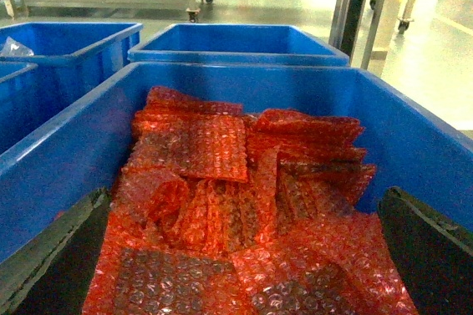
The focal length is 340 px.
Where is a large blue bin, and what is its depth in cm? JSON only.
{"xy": [210, 43], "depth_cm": 93.9}
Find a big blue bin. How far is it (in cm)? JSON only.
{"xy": [431, 170], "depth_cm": 29.3}
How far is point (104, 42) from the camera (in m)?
0.677
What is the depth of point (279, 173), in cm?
40.0
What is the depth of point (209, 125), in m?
0.436
